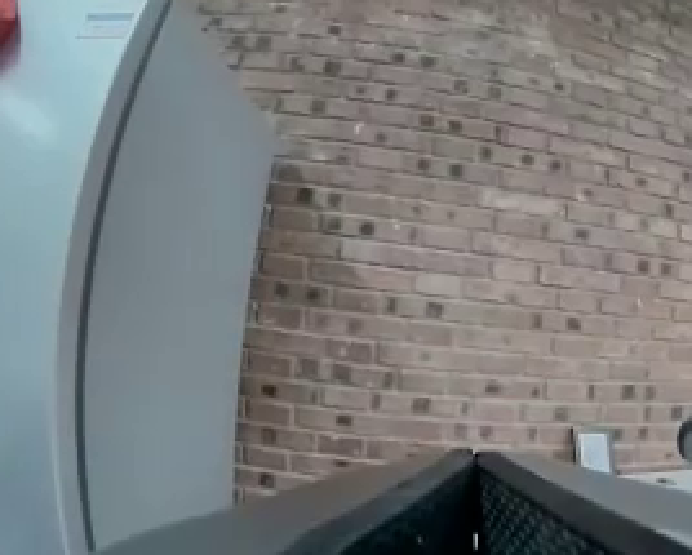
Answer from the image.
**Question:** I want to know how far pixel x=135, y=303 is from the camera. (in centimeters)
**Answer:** Pixel x=135, y=303 sits about 50.6 centimetres away.

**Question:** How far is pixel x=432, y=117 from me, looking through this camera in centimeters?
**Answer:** 92.1 centimetres from the camera.

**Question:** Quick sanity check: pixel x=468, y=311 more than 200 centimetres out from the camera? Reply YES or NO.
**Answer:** NO

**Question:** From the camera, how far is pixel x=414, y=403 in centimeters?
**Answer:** That's 89.6 centimetres.

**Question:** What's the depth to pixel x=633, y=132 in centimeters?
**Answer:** Roughly 84.1 centimetres.

